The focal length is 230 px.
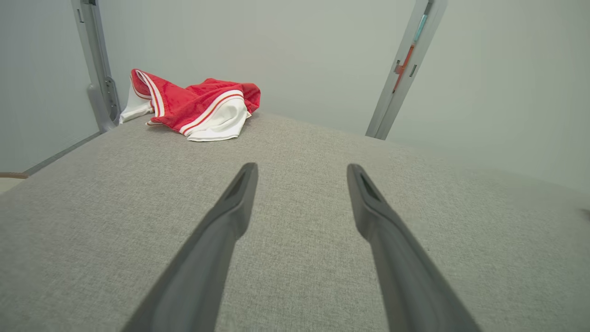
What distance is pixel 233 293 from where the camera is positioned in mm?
180

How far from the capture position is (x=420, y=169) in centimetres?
38.4

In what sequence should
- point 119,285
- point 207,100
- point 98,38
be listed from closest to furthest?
1. point 119,285
2. point 207,100
3. point 98,38

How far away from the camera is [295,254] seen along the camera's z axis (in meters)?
0.214

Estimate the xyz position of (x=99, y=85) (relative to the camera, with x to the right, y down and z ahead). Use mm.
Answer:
(-692, -257, 765)

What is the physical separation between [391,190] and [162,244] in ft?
0.928

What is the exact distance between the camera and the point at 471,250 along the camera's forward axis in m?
0.250

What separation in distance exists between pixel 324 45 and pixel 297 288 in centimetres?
66.7

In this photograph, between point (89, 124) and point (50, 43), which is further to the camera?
point (89, 124)

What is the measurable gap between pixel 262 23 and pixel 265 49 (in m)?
0.070

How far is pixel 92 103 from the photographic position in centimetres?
73.6

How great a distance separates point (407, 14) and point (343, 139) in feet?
1.470

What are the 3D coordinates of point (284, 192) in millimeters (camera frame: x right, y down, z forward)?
(-12, 43, 276)

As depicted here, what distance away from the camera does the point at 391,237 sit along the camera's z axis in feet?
0.221

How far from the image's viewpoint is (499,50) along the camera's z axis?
1.991 feet

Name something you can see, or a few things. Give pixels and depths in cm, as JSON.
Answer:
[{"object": "garment", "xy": [196, 108], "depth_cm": 36.4}]

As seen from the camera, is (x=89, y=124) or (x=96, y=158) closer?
(x=96, y=158)

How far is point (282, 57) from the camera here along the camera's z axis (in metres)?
0.709
